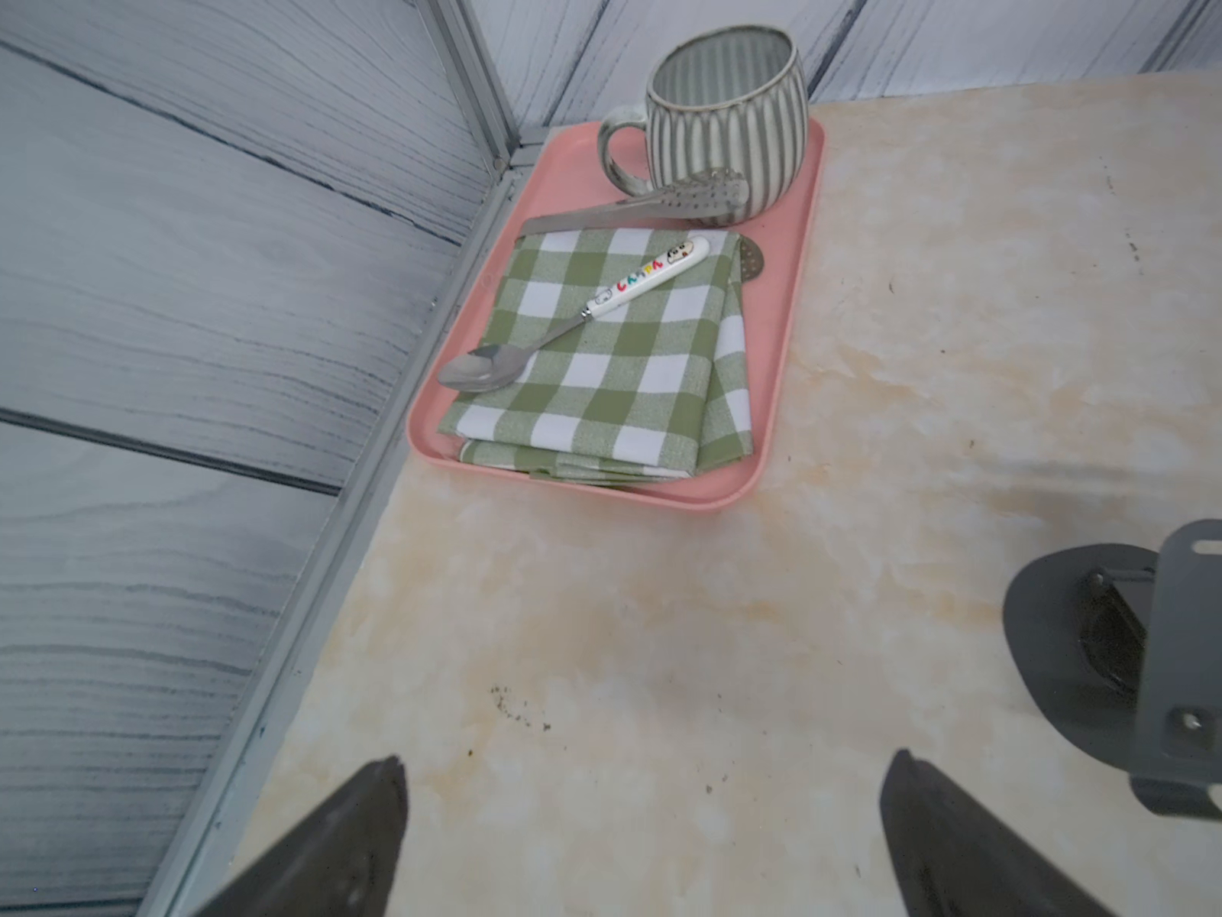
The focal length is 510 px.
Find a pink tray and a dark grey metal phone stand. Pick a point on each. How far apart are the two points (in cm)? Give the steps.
Pink tray: pixel (564, 186), depth ≈ 41.0 cm
Dark grey metal phone stand: pixel (1171, 647), depth ≈ 16.0 cm
Offset in the image plane ≈ 35.0 cm
Depth offset = 41.0 - 16.0 = 25.0 cm
Distance = √(offset in the image plane² + depth offset²) = √(35.0² + 25.0²) = 43.0 cm
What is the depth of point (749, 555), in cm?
24.7
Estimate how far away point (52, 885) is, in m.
0.255
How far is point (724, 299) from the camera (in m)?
0.306
